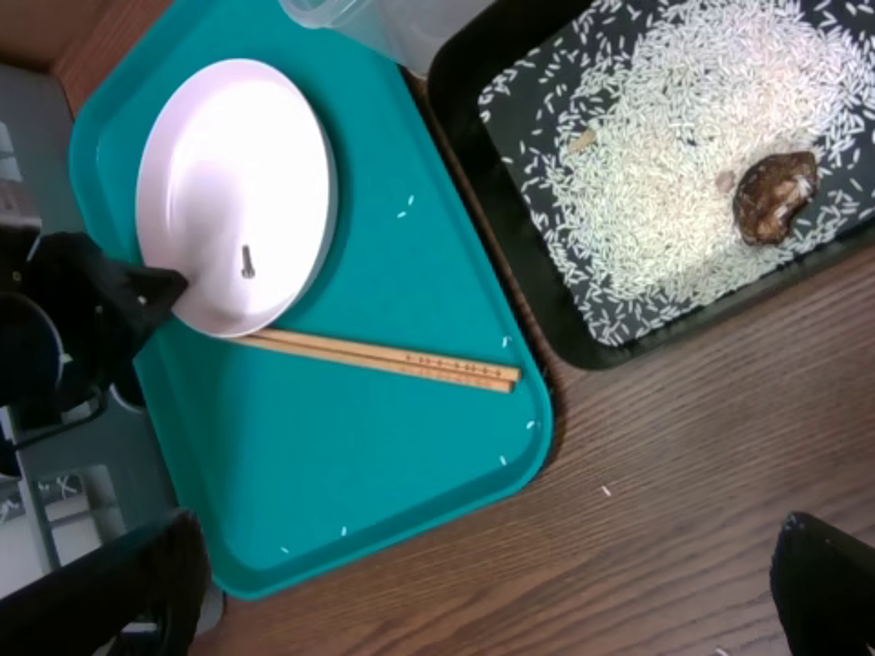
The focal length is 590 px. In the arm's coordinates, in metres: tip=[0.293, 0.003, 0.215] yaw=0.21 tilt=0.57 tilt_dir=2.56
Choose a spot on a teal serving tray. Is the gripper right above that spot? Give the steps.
Teal serving tray: at (332, 456)
Going straight down, the gripper lands at: (671, 382)
Gap right in the image ≈ -0.215 m
Gap up in the image ≈ -0.063 m
Image right, in the arm's axes = (cos(yaw), sin(yaw)) = (cos(0.21), sin(0.21)) = (0.978, 0.208)
Image up, in the arm's axes = (-sin(yaw), cos(yaw)) = (-0.208, 0.978)
Move = gap right × image right + gap up × image up = -0.215 × (0.978, 0.208) + (-0.063) × (-0.208, 0.978) = (-0.197, -0.106) m
Target = tip + move = (0.293, 0.003) + (-0.197, -0.106) = (0.096, -0.103) m
Distance to move = √((-0.197)² + (-0.106)²) = 0.224 m
Lined up (within 0.02 m)? 0.224 ≥ 0.02, so no
